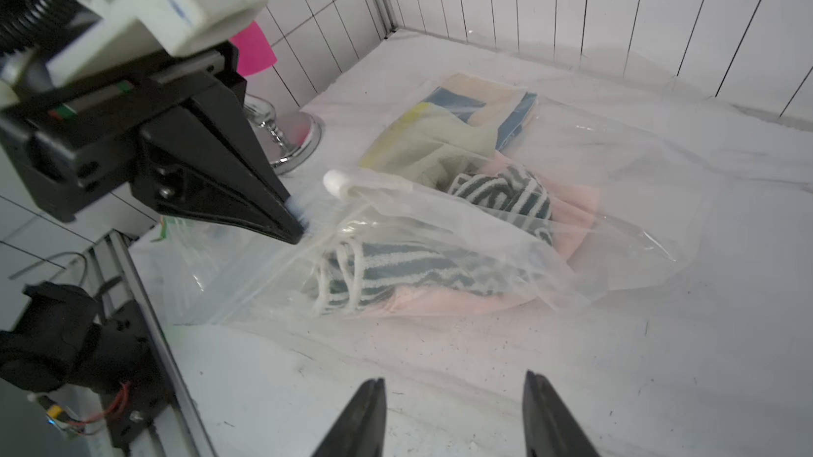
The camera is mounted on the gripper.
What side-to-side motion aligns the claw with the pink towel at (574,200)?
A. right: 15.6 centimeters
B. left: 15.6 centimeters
A.
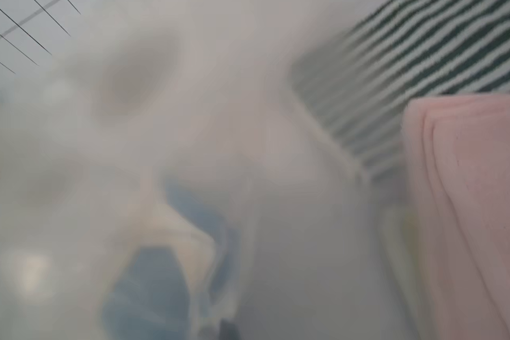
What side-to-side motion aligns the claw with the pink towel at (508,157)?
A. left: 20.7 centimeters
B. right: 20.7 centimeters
B.
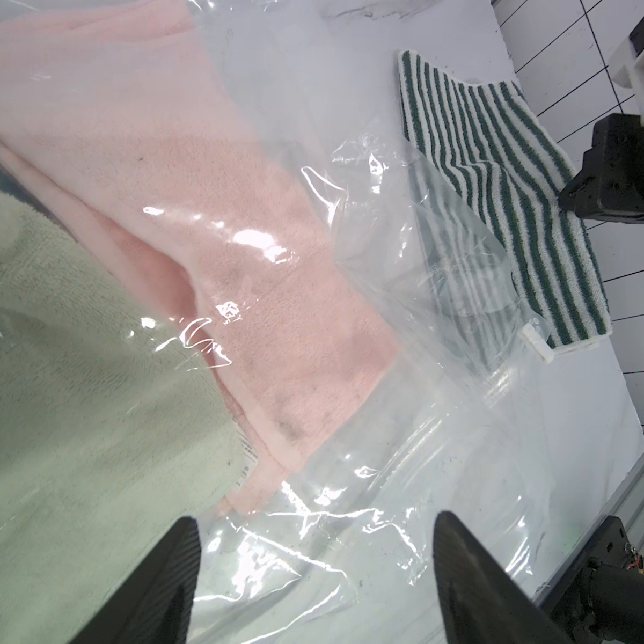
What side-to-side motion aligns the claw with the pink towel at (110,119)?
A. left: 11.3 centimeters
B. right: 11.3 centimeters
A.
